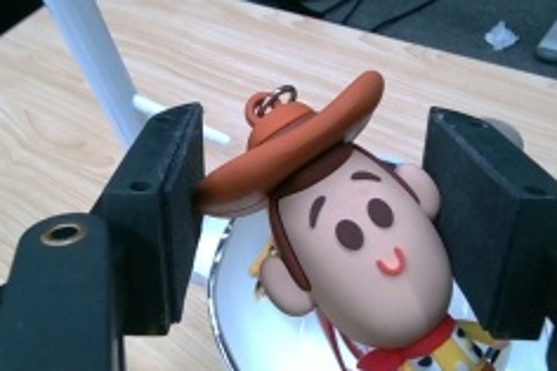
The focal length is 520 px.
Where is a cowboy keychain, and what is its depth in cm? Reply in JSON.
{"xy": [355, 265], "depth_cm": 8.5}
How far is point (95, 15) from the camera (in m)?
0.23
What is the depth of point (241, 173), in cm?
9.4
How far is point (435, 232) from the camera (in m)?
0.09
